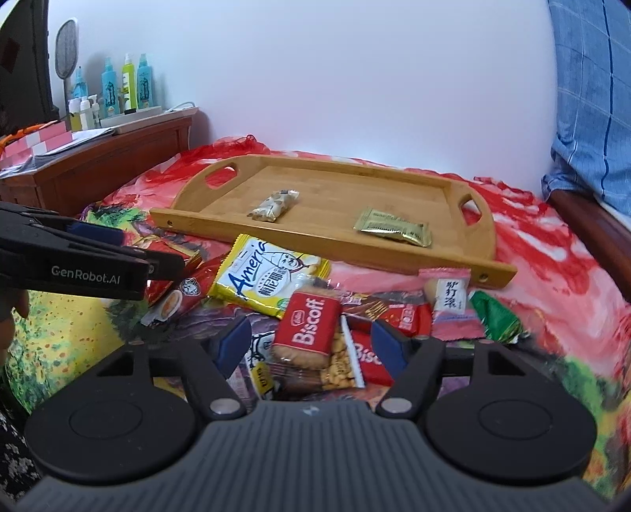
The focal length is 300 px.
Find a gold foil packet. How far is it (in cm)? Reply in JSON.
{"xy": [375, 223], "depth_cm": 29.3}
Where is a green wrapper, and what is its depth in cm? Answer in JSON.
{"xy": [503, 326], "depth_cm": 17.8}
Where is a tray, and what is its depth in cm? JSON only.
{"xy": [336, 191], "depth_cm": 39.8}
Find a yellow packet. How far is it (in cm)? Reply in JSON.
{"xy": [259, 274], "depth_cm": 23.1}
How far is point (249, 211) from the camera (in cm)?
33.7
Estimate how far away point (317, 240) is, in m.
0.256
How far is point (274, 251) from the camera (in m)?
0.248
